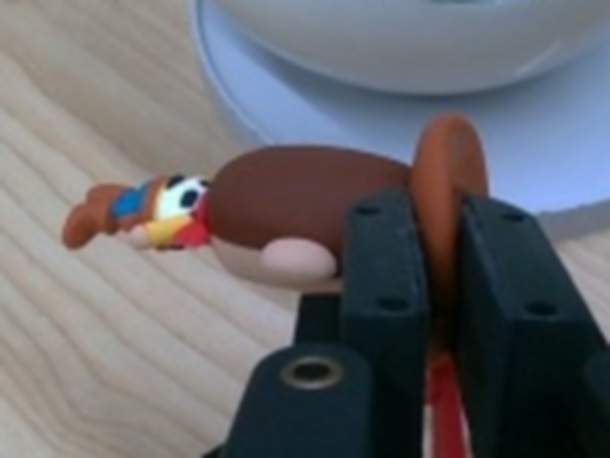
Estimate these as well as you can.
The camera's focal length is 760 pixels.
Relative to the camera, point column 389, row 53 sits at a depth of 16.1 cm.
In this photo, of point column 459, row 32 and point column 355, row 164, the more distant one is point column 459, row 32.
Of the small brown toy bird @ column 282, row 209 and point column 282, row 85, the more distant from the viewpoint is point column 282, row 85.
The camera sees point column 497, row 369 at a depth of 7.8 cm.
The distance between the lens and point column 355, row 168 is 12.7 cm.
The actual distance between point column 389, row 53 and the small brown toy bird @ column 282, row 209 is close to 5.9 cm.
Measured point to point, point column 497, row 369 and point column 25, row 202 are 16.5 cm apart.
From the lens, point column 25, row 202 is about 21.0 cm away.
